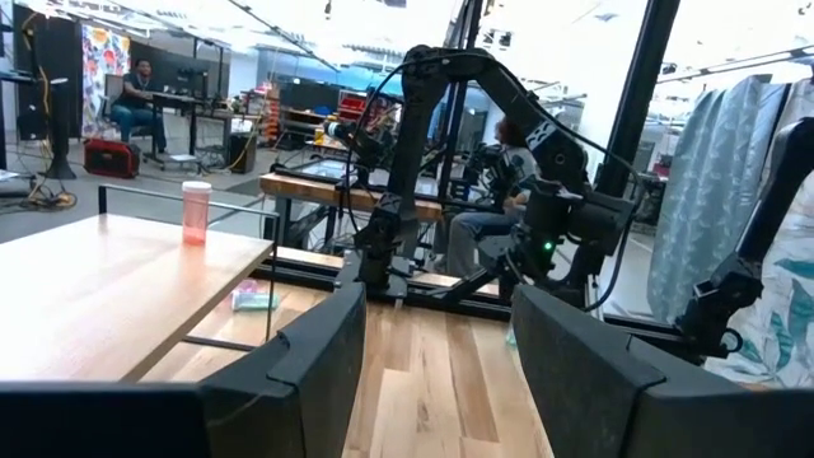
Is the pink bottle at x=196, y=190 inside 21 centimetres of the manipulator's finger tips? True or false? False
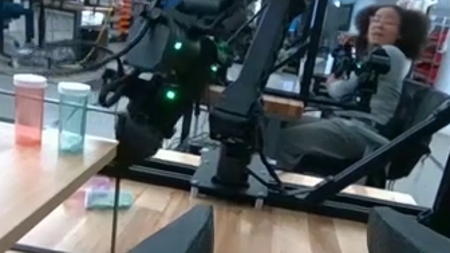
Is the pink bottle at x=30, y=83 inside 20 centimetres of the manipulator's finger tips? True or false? False
